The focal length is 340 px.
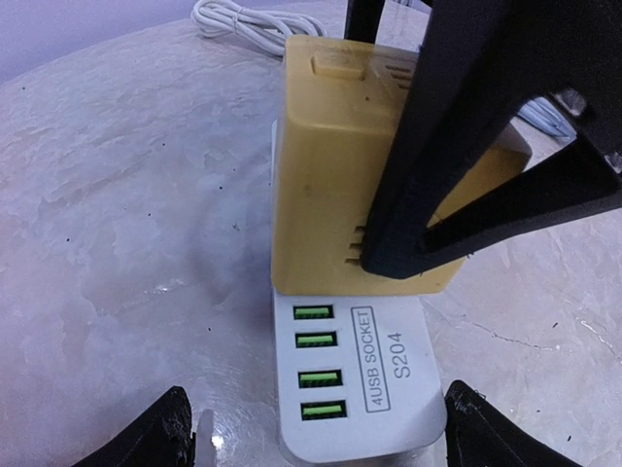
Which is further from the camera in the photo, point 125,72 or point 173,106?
point 125,72

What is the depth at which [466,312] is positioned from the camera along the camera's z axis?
14.2 cm

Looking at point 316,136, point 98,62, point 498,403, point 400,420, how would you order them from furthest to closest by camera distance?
point 98,62, point 498,403, point 400,420, point 316,136

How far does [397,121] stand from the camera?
0.064 metres

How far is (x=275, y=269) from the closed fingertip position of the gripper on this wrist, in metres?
0.042

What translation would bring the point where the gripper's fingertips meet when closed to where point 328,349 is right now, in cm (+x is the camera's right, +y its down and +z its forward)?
(0.3, -1.7, 0.3)

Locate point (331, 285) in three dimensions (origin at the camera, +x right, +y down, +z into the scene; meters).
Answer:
(0.006, 0.015, 0.100)

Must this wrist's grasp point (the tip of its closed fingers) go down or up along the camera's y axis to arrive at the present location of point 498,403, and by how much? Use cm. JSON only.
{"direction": "down", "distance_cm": 1.8}

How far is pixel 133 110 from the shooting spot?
0.761ft

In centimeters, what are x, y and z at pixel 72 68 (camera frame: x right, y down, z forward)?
(-27.6, -19.0, 29.6)

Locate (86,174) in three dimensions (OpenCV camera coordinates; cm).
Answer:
(-14.2, -3.7, 18.2)

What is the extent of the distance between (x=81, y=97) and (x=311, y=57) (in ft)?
0.923

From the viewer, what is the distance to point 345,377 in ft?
0.301

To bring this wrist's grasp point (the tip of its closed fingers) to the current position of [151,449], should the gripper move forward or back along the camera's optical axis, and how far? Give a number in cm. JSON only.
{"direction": "back", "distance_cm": 2.7}

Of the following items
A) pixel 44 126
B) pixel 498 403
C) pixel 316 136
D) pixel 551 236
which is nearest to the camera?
pixel 316 136

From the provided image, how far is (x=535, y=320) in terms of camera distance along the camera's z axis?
0.461ft

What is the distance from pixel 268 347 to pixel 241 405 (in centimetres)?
2.5

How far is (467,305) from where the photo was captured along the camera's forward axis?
145mm

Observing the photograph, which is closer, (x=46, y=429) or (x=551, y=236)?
(x=46, y=429)

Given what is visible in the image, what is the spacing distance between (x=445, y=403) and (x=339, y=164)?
81 mm

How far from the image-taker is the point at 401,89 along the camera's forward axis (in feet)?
0.237

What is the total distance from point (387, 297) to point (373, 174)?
0.173 feet

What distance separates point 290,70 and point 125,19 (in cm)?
48.4

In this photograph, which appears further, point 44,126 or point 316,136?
point 44,126

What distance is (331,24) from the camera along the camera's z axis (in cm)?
41.1

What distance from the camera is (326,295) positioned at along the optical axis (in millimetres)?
106
